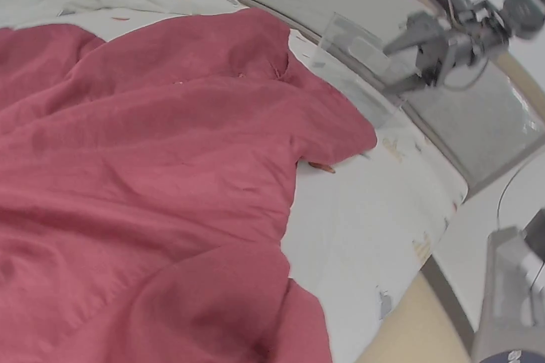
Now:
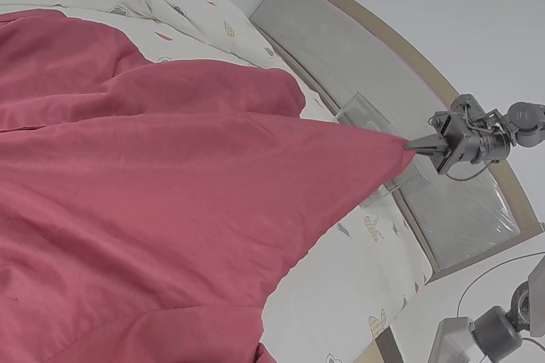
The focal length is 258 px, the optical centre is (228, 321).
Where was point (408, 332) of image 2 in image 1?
[455, 254]
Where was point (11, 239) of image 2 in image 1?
[5, 233]
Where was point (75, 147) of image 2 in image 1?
[55, 135]
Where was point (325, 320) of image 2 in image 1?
[363, 250]
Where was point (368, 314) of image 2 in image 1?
[411, 239]
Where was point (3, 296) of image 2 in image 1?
[9, 288]
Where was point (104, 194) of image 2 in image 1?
[92, 168]
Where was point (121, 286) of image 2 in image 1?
[126, 249]
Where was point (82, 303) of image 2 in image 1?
[87, 275]
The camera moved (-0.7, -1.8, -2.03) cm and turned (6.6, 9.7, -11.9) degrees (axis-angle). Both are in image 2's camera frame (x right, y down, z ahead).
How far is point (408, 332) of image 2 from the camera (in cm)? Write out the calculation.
In image 1: (455, 254)
Lens distortion: too large to triangulate
Estimated depth ≈ 93.7 cm
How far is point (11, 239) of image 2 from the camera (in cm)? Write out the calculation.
In image 1: (5, 233)
Lens distortion: too large to triangulate
Estimated depth ≈ 12.3 cm
